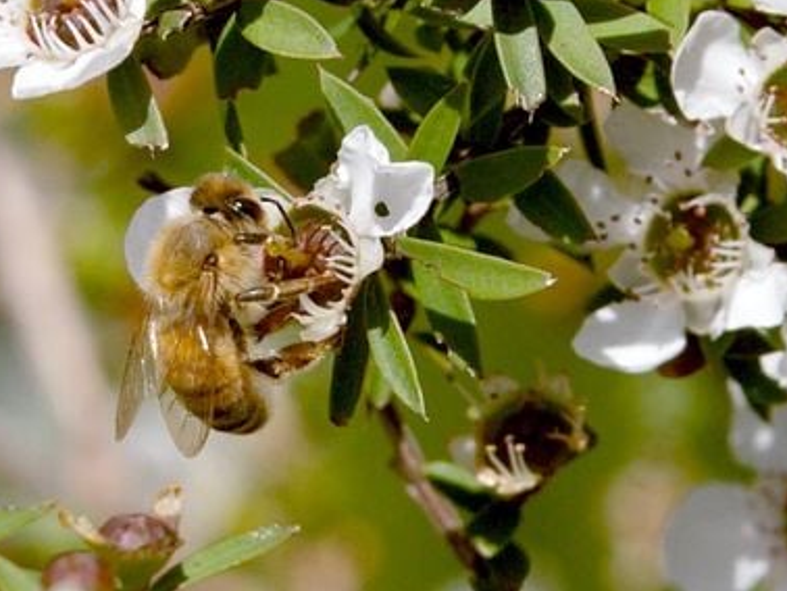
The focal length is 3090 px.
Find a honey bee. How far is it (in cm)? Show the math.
Location: (221, 313)
Edge pixels: (171, 438), (261, 200)
Span in pixels = sqrt((261 - 171)^2 + (438 - 200)^2) = 254 px
Real span: about 1.3 cm
Depth = focal length * real span / span in pixels = 3090 * 1.3 / 254 = 15.8 cm
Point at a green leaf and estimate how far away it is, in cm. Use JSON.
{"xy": [475, 269], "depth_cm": 14.3}
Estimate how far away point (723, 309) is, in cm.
15.0
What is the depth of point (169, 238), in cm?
15.9
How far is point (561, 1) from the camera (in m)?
0.14
